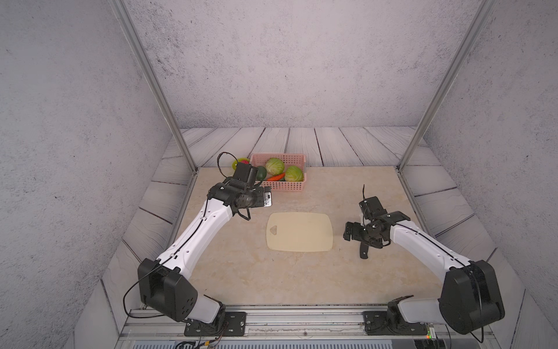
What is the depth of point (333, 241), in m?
0.943
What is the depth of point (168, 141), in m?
1.033
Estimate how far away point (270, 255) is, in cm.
91.3
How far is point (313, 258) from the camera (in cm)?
89.9
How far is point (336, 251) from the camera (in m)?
0.915
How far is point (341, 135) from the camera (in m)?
1.112
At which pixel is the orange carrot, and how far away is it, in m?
(277, 177), 1.153 m
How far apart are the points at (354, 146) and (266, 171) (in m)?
0.492
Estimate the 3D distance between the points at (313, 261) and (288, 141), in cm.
59.9
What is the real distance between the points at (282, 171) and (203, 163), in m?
0.461
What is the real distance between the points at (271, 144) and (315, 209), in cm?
40.6
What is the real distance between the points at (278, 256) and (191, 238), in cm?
51.2
